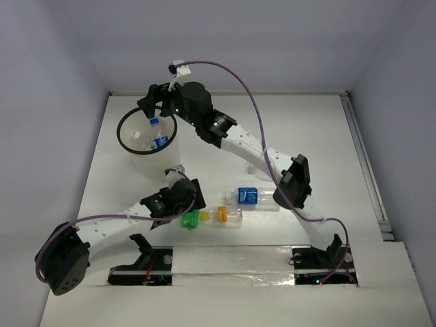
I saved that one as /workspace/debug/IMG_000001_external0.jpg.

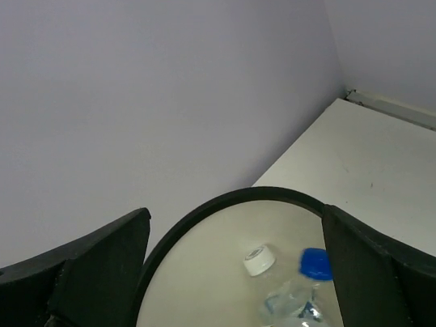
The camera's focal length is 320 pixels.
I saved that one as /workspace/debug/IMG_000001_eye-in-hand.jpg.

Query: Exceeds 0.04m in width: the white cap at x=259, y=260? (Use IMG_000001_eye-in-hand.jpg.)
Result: Nope
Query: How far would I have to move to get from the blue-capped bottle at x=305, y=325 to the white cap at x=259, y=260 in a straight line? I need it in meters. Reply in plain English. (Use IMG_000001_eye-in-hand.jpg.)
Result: Close to 0.067m.
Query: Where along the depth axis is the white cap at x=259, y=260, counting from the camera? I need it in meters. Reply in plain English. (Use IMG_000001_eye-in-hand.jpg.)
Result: The camera is 0.294m from the white cap at x=259, y=260.
